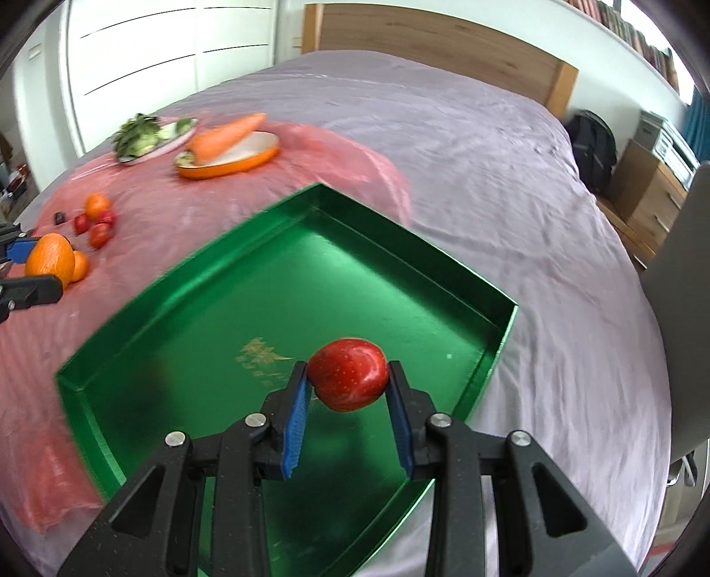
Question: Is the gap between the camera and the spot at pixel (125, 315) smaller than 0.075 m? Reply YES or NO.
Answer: NO.

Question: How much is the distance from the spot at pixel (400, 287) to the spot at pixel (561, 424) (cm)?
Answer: The distance is about 18.3 cm.

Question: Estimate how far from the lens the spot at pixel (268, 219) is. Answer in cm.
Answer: Depth: 23.0 cm.

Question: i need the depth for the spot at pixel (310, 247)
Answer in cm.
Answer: Its depth is about 24.3 cm.

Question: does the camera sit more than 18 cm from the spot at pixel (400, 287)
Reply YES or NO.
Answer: YES.

